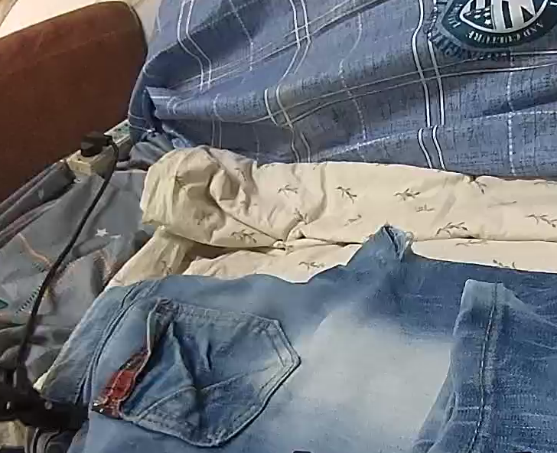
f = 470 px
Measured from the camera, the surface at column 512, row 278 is 0.226 metres away.
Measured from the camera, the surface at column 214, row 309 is 0.319 metres away.
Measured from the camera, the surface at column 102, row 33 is 1.017 metres away.
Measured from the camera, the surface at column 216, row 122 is 0.567 metres away.
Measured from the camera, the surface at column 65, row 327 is 0.431 metres away.
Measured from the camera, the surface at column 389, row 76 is 0.433 metres away.
